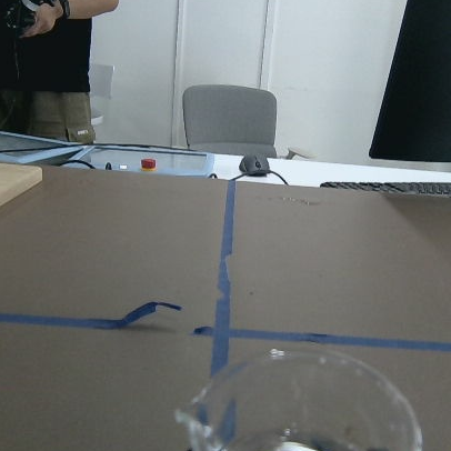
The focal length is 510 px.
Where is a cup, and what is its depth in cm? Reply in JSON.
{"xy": [280, 408], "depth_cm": 25.9}
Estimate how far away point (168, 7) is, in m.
2.42
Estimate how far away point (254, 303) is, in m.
0.38
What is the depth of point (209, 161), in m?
1.14
